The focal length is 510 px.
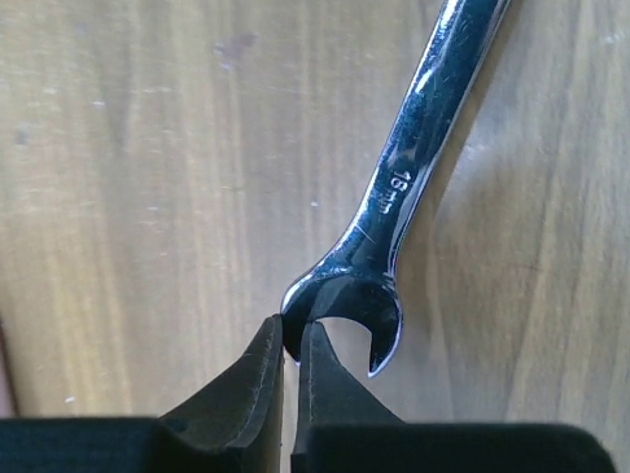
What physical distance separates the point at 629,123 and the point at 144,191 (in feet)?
0.526

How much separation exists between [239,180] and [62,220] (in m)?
0.095

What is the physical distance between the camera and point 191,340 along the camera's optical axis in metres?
0.203

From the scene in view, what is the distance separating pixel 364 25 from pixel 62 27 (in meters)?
0.123

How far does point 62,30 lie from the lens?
7.80 inches

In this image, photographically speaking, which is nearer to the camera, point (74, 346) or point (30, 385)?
point (74, 346)

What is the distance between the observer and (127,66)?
0.188 meters

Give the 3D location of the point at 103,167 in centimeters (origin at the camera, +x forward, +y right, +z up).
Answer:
(20.4, -8.4, 2.7)

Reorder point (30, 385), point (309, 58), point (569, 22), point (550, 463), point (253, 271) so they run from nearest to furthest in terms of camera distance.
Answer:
point (550, 463) → point (569, 22) → point (309, 58) → point (253, 271) → point (30, 385)

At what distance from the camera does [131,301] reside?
0.213m

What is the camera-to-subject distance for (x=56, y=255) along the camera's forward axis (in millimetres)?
228

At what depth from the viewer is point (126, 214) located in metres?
0.204

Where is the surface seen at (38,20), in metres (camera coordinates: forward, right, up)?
(0.202, -0.108, 0.084)

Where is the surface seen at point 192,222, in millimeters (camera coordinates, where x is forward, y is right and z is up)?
(190, -45, 5)

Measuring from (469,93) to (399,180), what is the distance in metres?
0.031

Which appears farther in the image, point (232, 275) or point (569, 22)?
point (232, 275)

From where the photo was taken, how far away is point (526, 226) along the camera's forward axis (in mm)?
139

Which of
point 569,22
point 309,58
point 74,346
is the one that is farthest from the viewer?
point 74,346

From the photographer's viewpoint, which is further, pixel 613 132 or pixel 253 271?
pixel 253 271

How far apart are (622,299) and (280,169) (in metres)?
0.107

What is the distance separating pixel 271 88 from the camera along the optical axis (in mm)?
165

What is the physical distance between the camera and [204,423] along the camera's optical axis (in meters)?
0.075

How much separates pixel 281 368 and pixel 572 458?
0.077 metres
